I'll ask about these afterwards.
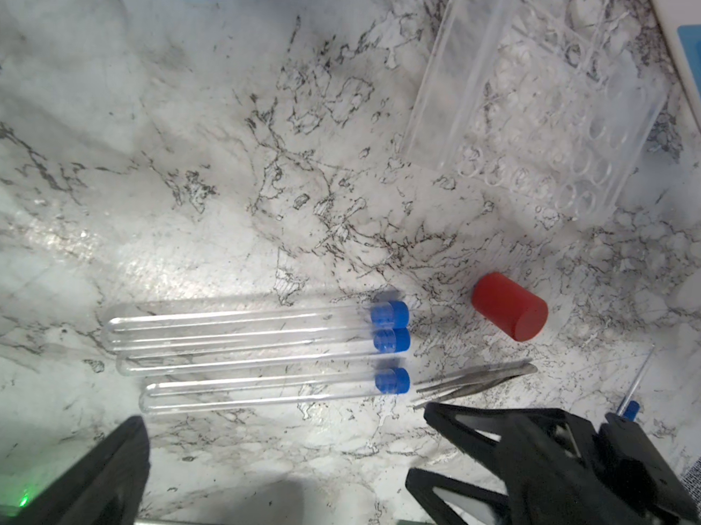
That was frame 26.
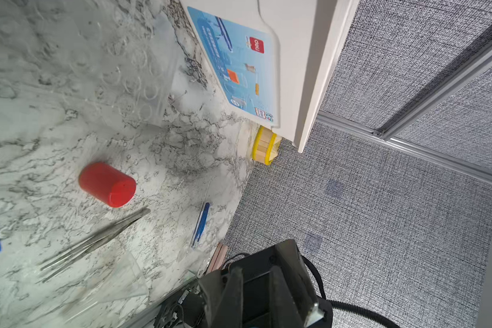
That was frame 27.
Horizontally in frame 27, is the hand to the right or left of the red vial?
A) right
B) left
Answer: A)
